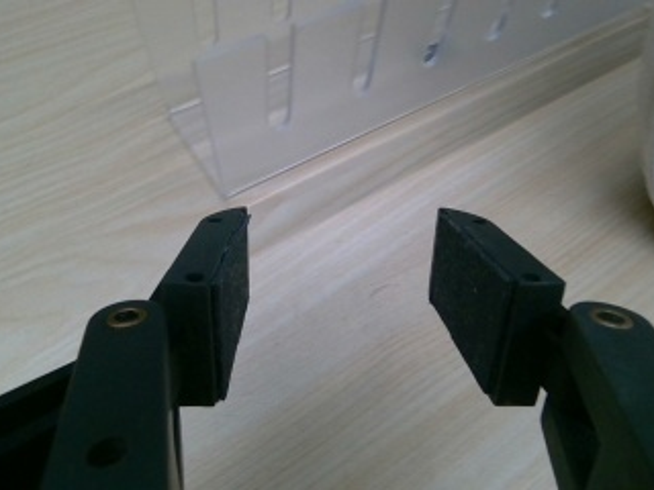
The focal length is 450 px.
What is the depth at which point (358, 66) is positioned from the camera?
175 millimetres

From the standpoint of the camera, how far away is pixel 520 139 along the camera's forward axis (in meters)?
0.219

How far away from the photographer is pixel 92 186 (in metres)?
0.192

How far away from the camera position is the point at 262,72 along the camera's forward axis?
151 millimetres

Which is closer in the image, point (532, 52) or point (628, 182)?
point (628, 182)

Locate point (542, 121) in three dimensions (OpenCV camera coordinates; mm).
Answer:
(109, -62, 227)

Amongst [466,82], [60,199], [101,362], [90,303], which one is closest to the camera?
[101,362]

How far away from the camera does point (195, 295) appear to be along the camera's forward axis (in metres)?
0.076

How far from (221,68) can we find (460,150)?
12.2 centimetres

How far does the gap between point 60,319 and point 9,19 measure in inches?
8.39

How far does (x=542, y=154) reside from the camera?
0.215 metres

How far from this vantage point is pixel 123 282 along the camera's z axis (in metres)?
0.168

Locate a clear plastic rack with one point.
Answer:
[330,92]

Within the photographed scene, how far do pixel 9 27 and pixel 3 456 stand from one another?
0.289 m

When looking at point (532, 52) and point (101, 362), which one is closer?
point (101, 362)

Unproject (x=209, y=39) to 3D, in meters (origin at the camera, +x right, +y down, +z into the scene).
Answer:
(-0.054, -0.094, 0.201)

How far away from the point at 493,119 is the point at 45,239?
21.4 cm

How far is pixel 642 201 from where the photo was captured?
7.91 inches
